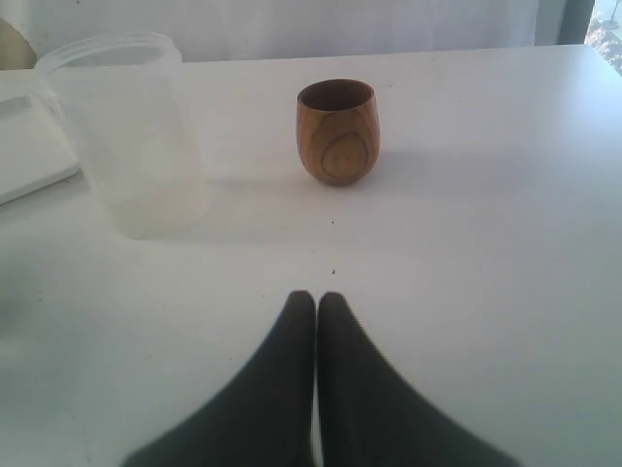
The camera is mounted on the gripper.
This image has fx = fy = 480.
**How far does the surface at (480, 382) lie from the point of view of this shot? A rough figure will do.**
~29 cm

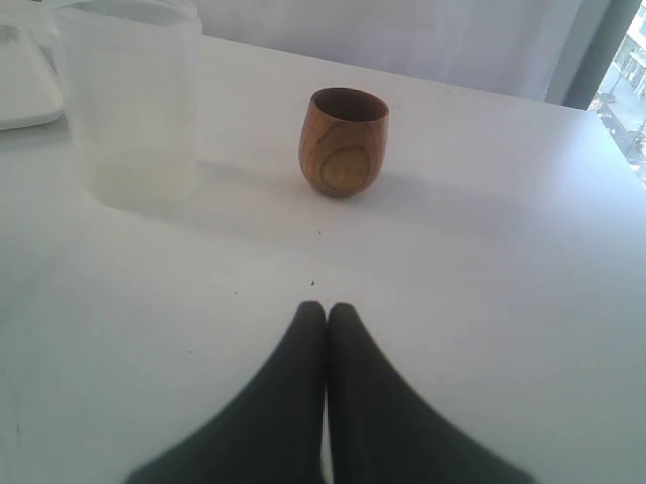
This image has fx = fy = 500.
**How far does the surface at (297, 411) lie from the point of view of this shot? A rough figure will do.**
~7 cm

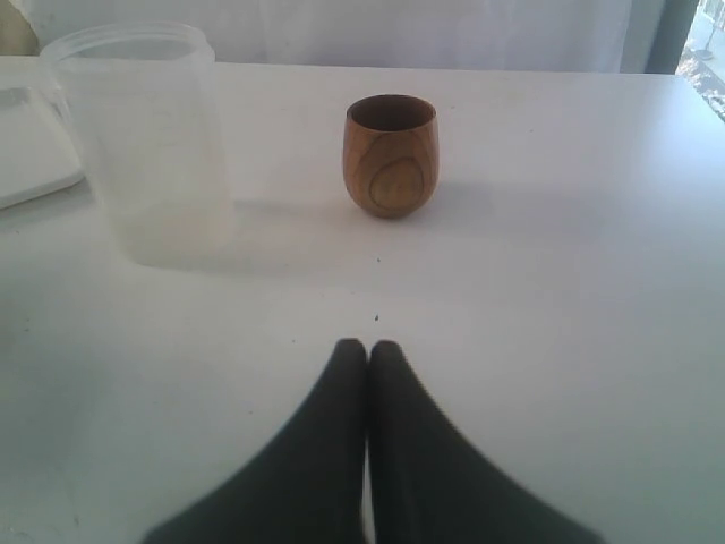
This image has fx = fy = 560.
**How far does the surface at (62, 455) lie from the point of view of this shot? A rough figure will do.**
~30 cm

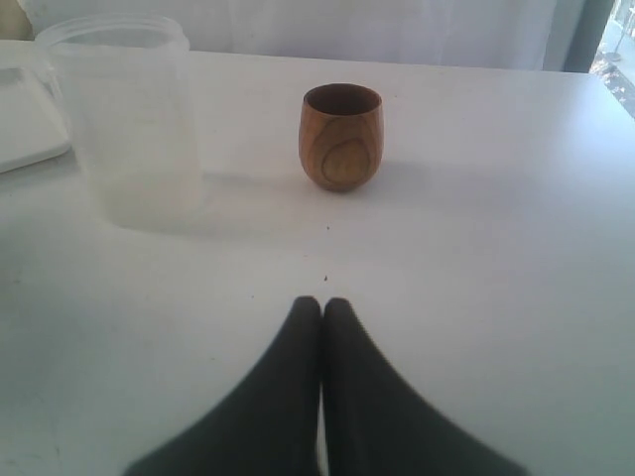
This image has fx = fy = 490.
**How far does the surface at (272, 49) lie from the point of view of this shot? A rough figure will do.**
~80 cm

